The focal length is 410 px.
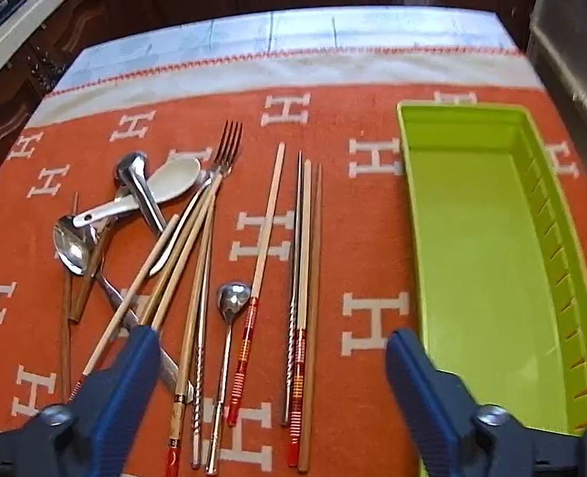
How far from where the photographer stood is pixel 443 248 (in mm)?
283

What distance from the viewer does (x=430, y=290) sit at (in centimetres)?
26.7

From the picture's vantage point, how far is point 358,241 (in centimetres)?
29.8

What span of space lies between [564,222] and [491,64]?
25.6 cm

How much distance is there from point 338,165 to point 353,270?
0.100 metres

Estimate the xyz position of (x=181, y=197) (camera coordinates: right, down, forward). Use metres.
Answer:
(-0.098, -0.036, 0.343)

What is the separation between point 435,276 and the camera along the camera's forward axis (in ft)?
0.895

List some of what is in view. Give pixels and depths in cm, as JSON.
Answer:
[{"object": "orange cloth", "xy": [385, 125], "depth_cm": 36.0}, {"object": "green tray", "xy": [478, 283], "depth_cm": 26.5}, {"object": "utensils", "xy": [176, 276], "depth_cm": 29.4}]

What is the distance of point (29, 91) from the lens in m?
0.589

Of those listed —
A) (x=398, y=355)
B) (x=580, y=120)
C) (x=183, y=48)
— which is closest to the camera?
(x=398, y=355)

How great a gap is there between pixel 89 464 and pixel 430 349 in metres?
0.225

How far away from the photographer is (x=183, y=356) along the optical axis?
0.259 meters

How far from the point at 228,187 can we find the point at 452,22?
392mm

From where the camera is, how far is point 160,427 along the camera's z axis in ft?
0.785

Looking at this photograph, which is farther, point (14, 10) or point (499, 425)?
point (14, 10)

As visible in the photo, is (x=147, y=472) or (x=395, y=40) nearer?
(x=147, y=472)

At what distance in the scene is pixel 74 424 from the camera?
0.069 meters

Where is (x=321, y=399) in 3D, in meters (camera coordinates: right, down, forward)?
(0.018, 0.101, 0.240)
